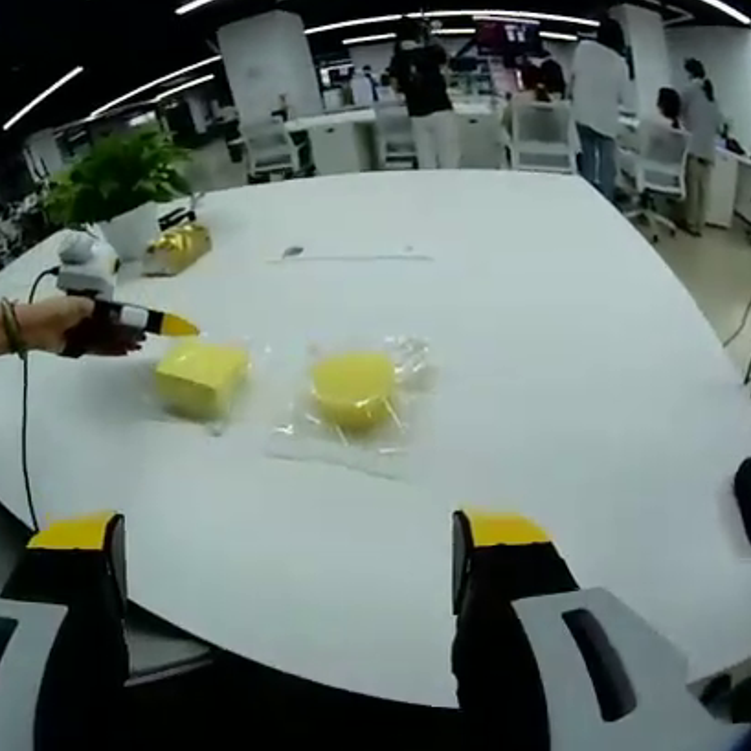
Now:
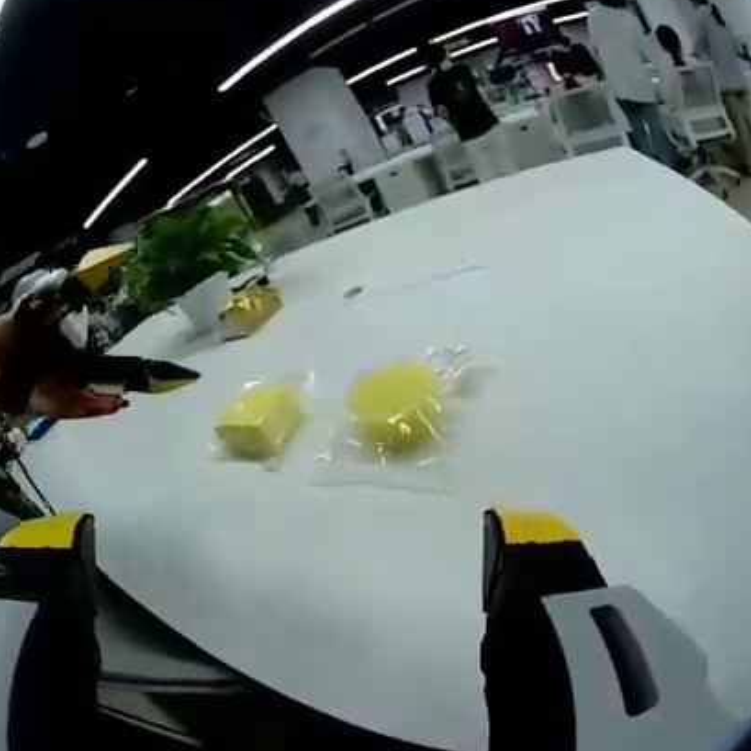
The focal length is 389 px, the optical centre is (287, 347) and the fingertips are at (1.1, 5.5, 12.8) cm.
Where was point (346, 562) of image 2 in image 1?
[314, 542]
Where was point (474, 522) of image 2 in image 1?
[442, 521]
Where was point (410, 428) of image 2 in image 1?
[373, 414]
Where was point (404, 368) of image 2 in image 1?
[367, 354]
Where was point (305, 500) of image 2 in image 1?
[263, 471]
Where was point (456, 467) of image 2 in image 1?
[415, 457]
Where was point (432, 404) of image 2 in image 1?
[397, 396]
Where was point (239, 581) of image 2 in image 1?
[200, 553]
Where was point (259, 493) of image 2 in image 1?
[211, 457]
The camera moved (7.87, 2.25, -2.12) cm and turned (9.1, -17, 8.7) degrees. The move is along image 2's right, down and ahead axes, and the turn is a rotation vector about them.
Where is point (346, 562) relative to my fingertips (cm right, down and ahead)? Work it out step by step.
Same point in image 1: (314, 542)
Lens distortion: noticeable, but triangulation still works here
With the camera's turn undone = (314, 542) rotated by (-9.1, 17, -8.7) degrees = (487, 631)
Shift in x = 487 - 346 = 141 px
Pixels from centre = 487 - 287 = 200 px
Depth = (focal length * move right - pixels from centre * move ahead) / shift = (389 * 7.87 - 200 * (-2.12)) / 141 = (3061.43 - (-424)) / 141 = 3485.43 / 141 = 24.7 cm
Right of the camera ≈ 4.2 cm
Down from the camera ≈ 15.5 cm
From the fingertips = (right, down, depth) - fingertips = (4.2, 15.5, 24.7) - (1.1, 5.5, 12.8) = (3.1, 10.0, 11.9) cm
Between the fingers? no
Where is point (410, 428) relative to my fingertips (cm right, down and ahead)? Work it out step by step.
Same point in image 1: (373, 414)
Lens distortion: small
With the camera's turn undone = (373, 414) rotated by (-9.1, 17, -8.7) degrees = (530, 467)
Shift in x = 530 - 410 = 120 px
Pixels from centre = 530 - 287 = 243 px
Depth = (focal length * move right - pixels from centre * move ahead) / shift = (389 * 7.87 - 243 * (-2.12)) / 120 = (3061.43 - (-515.16)) / 120 = 3576.59 / 120 = 29.8 cm
Right of the camera ≈ 9.9 cm
Down from the camera ≈ 6.5 cm
From the fingertips = (right, down, depth) - fingertips = (9.9, 6.5, 29.8) - (1.1, 5.5, 12.8) = (8.8, 1.0, 17.0) cm
Between the fingers? no
